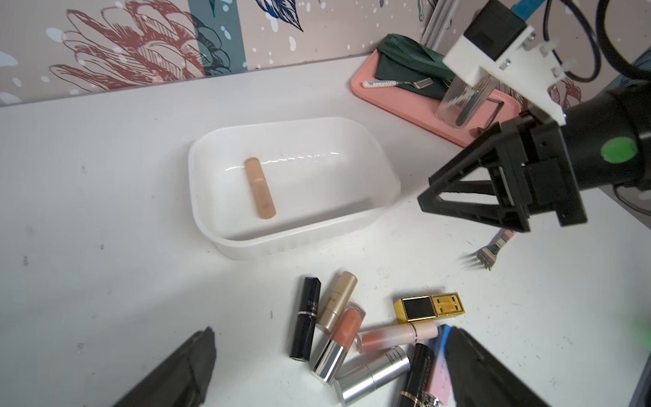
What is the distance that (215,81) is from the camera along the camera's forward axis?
1.552ft

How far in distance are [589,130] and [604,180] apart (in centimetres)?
3.1

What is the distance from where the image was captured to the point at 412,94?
0.567 meters

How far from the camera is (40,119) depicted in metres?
0.359

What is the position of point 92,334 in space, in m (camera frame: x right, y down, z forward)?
(-0.216, 0.114, 0.240)

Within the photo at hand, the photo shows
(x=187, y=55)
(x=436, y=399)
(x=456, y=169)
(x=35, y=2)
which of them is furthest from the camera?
(x=187, y=55)

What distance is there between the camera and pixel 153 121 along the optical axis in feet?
1.292

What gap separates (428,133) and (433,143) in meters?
0.025

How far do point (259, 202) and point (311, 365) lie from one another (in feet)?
0.609

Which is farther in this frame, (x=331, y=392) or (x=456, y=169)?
(x=331, y=392)

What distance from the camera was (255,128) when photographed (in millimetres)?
339

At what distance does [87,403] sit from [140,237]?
0.144 meters

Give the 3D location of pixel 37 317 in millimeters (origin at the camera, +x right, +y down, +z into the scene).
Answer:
(-266, 99, 239)

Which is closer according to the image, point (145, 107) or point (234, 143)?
point (234, 143)

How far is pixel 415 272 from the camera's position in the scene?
331mm

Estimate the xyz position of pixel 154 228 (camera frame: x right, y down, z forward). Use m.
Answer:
(-0.203, 0.028, 0.303)

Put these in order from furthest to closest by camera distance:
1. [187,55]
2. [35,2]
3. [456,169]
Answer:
[187,55]
[35,2]
[456,169]

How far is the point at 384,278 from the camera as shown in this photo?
31.9cm

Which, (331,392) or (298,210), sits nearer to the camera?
(331,392)

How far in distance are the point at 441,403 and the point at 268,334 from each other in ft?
0.592

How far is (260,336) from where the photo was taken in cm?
26.1

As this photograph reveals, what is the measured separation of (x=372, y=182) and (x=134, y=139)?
352 mm

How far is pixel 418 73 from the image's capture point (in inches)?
23.83
